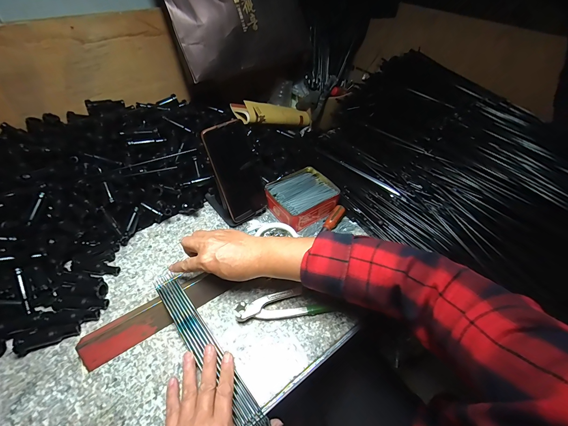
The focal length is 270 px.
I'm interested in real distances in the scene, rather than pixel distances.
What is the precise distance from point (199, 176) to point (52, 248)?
10.23 inches

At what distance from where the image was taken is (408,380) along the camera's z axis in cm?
52.2

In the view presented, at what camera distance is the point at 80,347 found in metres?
0.33

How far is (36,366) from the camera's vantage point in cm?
33.8

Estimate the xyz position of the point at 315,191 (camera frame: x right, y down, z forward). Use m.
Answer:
(0.064, -0.043, 0.535)

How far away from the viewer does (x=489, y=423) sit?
217mm

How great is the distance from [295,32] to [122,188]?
0.52 m

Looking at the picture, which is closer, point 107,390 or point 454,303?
point 454,303

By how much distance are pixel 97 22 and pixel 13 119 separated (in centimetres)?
22.9

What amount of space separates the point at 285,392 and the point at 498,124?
0.58 metres

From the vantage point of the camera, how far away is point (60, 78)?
0.49 m

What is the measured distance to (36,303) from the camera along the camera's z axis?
383 millimetres

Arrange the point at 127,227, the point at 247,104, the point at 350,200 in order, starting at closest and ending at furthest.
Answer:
the point at 127,227, the point at 350,200, the point at 247,104

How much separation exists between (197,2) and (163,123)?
22.5 cm

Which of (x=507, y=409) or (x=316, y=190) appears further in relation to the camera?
(x=316, y=190)

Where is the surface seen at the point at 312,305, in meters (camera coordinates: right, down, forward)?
(0.042, 0.137, 0.398)

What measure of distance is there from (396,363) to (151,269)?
0.50 m

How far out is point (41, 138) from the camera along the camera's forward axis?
47.4 cm

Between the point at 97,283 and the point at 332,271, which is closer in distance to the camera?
the point at 332,271

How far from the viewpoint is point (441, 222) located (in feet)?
1.57

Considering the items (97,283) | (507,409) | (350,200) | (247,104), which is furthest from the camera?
(247,104)

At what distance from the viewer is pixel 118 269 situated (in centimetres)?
43.1

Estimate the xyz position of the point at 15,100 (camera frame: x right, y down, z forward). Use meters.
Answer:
(-0.468, -0.195, 0.467)
